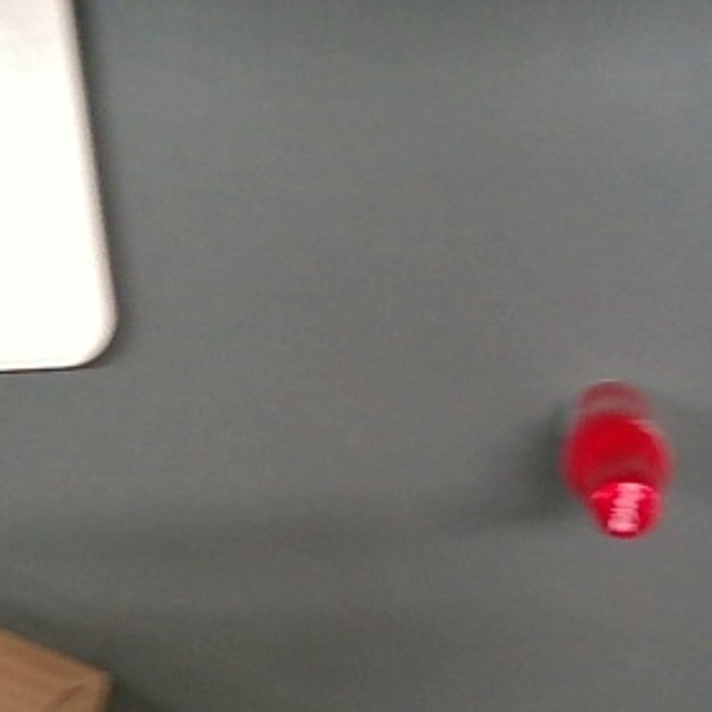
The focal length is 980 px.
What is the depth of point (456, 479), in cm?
62.3
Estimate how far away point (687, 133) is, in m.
0.56
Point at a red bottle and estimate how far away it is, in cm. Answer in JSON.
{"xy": [616, 453], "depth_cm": 45.7}
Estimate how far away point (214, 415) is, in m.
0.62
